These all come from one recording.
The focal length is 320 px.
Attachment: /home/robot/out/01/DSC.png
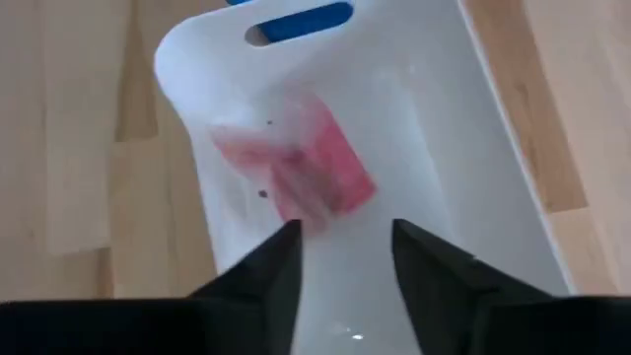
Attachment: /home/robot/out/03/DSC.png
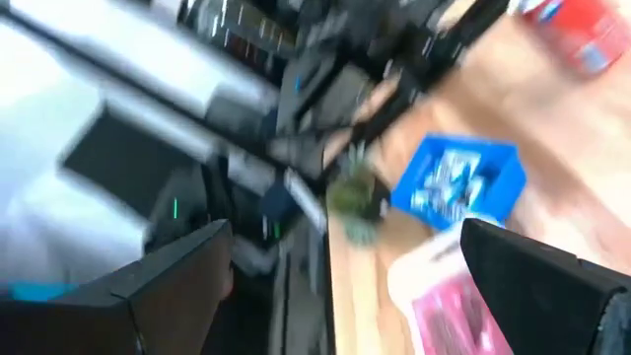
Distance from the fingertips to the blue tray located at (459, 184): 33 cm.
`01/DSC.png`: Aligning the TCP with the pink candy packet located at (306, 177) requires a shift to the left.
